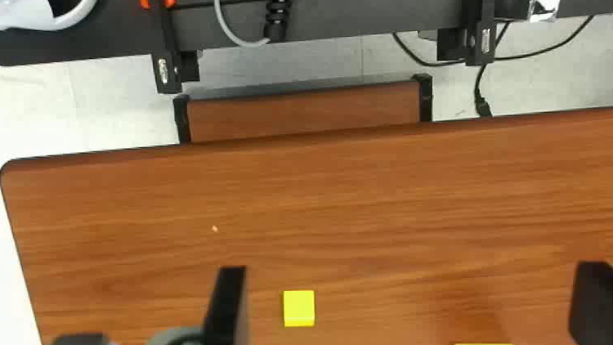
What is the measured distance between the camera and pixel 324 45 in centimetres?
125.9

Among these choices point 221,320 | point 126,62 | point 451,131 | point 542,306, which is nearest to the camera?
point 221,320

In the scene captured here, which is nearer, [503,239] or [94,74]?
[503,239]

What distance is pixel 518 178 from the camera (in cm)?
56.9

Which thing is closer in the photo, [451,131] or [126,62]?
[451,131]

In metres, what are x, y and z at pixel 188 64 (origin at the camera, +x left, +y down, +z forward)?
(0.108, -0.097, 0.560)

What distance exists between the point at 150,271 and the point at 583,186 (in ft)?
1.406

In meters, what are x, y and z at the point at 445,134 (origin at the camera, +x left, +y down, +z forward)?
(-0.128, -0.034, 0.555)

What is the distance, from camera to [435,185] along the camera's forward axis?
22.42 inches

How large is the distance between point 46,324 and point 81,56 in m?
0.275

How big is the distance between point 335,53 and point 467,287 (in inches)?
30.01

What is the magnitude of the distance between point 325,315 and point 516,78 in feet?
2.880

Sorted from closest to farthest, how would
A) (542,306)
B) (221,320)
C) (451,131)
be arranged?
(221,320)
(451,131)
(542,306)

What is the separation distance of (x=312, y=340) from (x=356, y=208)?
153 mm

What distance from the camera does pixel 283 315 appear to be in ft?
1.986

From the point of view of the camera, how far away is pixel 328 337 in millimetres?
614

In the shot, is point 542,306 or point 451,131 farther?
point 542,306

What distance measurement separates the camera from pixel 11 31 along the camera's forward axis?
0.529 m

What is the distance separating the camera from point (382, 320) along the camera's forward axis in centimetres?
61.0

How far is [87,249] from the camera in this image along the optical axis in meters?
0.585

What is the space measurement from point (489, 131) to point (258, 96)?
29.09 inches

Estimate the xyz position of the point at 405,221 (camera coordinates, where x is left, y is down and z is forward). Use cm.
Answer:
(-9.6, 4.8, 57.9)

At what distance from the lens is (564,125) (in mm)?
555
